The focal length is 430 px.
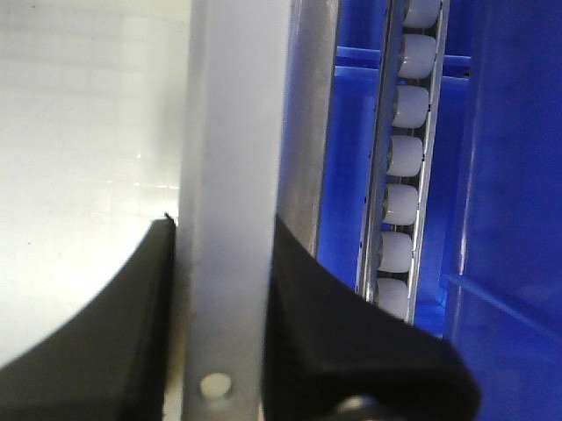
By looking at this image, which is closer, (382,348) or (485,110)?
(382,348)

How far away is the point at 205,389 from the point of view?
0.285 ft

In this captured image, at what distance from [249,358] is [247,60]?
61 mm

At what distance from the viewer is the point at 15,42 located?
26.8cm

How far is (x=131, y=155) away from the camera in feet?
0.914

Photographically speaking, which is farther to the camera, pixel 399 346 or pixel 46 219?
pixel 46 219

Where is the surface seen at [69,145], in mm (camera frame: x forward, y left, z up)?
(273, 131, 31)

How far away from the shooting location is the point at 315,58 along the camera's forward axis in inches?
9.31

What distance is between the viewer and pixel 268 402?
8.7cm

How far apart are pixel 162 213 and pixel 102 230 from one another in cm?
3.9

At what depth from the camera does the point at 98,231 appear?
278 millimetres

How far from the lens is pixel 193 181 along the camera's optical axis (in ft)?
0.296

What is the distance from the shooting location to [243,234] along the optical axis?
0.091 m

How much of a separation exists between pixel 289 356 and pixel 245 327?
0.074 ft

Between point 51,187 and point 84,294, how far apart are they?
0.071 m

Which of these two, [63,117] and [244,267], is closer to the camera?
[244,267]

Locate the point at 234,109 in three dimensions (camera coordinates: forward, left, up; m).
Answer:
(0.089, 0.009, 0.018)

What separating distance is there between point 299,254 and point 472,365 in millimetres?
199

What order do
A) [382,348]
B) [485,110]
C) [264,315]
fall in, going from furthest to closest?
[485,110] → [264,315] → [382,348]

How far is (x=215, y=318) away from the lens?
0.289 feet

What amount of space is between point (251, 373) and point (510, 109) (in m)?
0.228

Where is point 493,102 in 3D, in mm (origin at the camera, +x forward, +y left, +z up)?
(263, -128, 56)

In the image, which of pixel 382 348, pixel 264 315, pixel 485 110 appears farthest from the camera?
pixel 485 110
